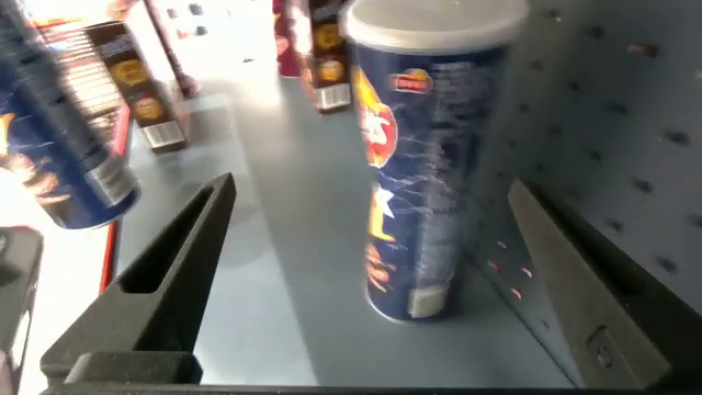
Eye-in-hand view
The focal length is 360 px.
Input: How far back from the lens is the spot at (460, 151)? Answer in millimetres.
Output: ~161 mm.
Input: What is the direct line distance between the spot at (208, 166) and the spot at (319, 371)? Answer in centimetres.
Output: ~28.2 cm.
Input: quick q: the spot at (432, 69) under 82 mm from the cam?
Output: No.
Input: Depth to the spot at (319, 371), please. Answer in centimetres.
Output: ~26.3 cm.
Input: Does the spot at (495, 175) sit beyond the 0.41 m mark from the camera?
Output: No.
